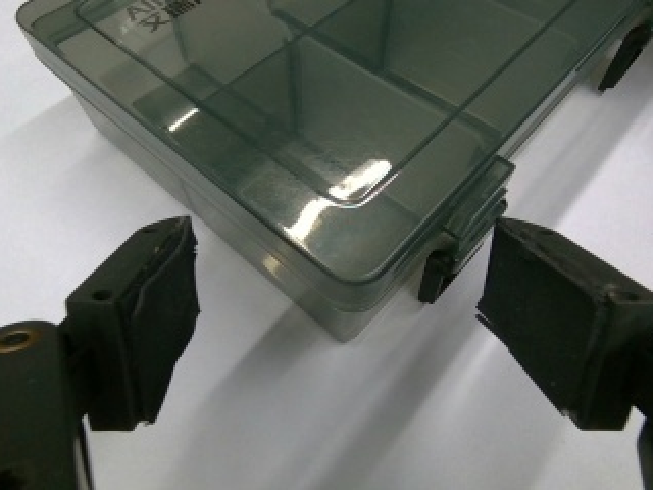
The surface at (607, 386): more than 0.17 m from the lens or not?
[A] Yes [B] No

B

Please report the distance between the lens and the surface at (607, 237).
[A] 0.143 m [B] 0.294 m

A

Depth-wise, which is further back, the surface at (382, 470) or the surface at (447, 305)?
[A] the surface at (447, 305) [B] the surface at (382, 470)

A

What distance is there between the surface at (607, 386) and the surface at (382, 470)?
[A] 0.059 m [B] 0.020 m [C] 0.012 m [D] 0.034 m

A

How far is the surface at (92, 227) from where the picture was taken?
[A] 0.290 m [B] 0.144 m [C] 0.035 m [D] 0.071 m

B

